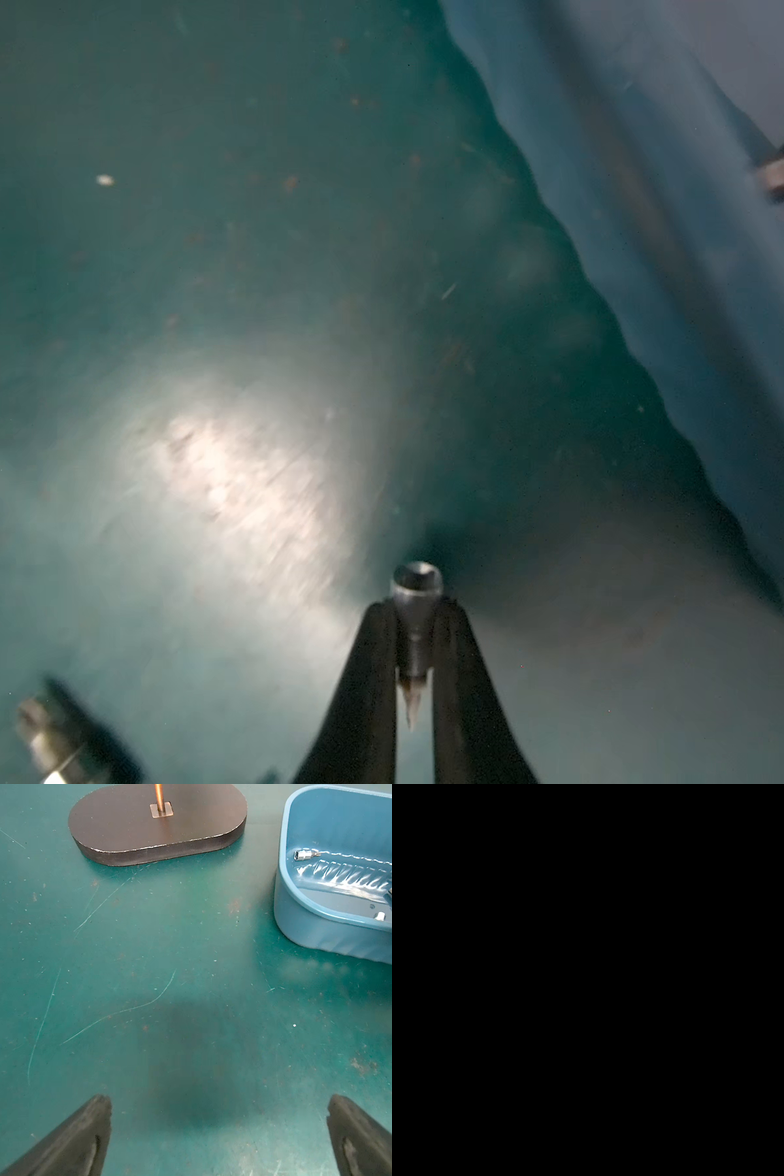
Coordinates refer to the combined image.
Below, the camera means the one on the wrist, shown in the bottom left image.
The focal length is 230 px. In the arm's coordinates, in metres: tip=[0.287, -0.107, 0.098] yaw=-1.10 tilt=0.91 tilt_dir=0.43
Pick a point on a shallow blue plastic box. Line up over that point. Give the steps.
Shallow blue plastic box: pixel (339, 934)
Spot straight below the gripper: (215, 1104)
Gap right in the image ≈ 0.101 m
Gap up in the image ≈ 0.119 m
Image right, in the arm's axes = (cos(yaw), sin(yaw)) = (cos(-1.10), sin(-1.10)) = (0.454, -0.891)
Image up, in the arm's axes = (-sin(yaw), cos(yaw)) = (0.891, 0.454)
Move = gap right × image right + gap up × image up = 0.101 × (0.454, -0.891) + 0.119 × (0.891, 0.454) = (0.152, -0.036) m
New position = tip + move = (0.287, -0.107) + (0.152, -0.036) = (0.439, -0.143) m
Distance to move = √(0.152² + (-0.036)²) = 0.156 m
Lined up already (within 0.02 m)? 0.156 ≥ 0.02, so no
